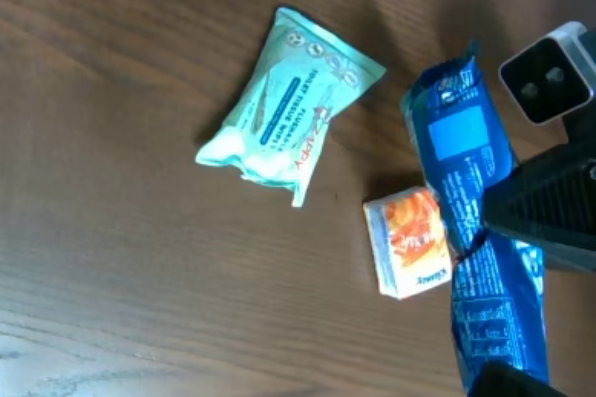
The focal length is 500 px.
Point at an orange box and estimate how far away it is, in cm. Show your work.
Pixel: (408, 239)
Edge pixels: (399, 194), (418, 291)
Size in pixels = √((418 - 399)² + (291 - 194)²) = 99 px
Real size ≈ 7.4 cm
Depth = focal length × real size / size in pixels = 500 × 7.4 / 99 = 37.4 cm
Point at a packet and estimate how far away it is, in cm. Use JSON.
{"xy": [313, 72], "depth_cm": 32.4}
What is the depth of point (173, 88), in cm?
33.6
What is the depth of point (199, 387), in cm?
35.1
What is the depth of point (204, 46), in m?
0.341
